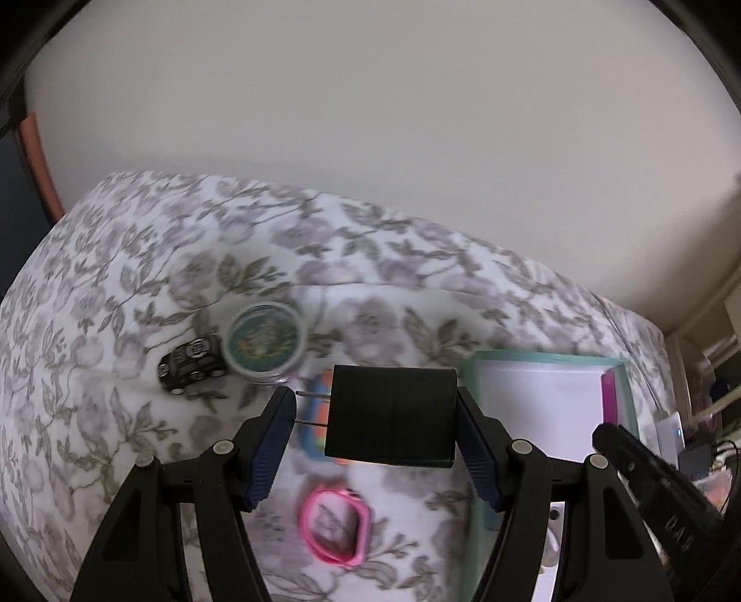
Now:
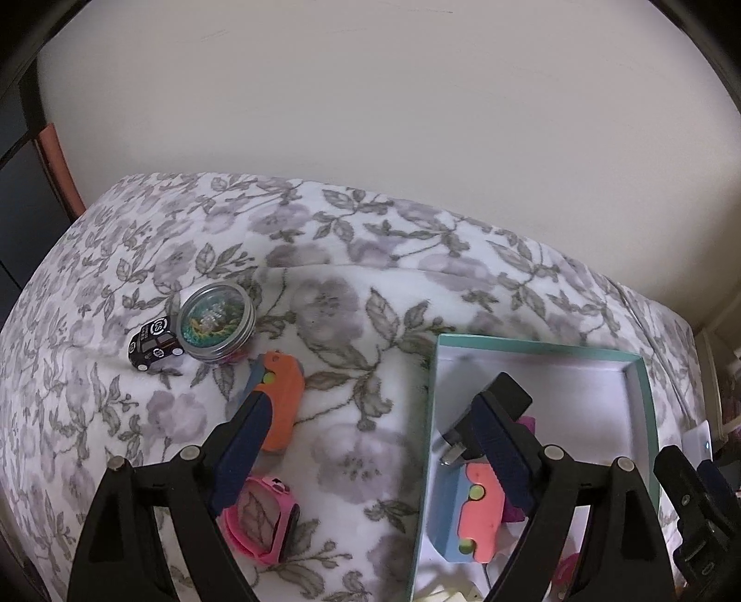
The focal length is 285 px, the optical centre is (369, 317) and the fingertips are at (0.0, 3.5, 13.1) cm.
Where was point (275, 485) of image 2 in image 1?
[351, 495]
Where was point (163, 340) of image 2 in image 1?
[204, 362]
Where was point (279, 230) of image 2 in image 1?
[305, 245]
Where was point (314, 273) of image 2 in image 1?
[353, 292]
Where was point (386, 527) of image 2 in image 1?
[444, 513]
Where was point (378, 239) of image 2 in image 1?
[404, 258]
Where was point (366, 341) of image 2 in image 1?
[408, 357]
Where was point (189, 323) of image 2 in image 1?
[238, 345]
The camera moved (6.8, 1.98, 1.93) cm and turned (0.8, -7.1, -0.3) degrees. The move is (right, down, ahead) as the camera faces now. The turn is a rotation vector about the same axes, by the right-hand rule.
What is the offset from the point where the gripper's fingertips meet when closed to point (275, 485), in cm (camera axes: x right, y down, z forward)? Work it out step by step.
In image 1: (351, 495)
Lens distortion: too large to triangulate
Depth ≈ 15.2 cm
Right of the camera ≈ -6.0 cm
Down from the camera ≈ 10.6 cm
Offset = (right, down, depth) - fingertips = (-6.0, 10.6, 15.2) - (0.0, 3.5, 13.1) = (-6.0, 7.1, 2.1) cm
Would closing now pinch that exact spot? no
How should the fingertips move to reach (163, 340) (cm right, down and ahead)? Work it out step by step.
In image 1: (204, 362)
Lens distortion: too large to triangulate
Depth ≈ 19.6 cm
Right of the camera ≈ -17.5 cm
Down from the camera ≈ 1.9 cm
Offset = (right, down, depth) - fingertips = (-17.5, 1.9, 19.6) - (0.0, 3.5, 13.1) = (-17.5, -1.6, 6.5) cm
Would closing now pinch that exact spot? no
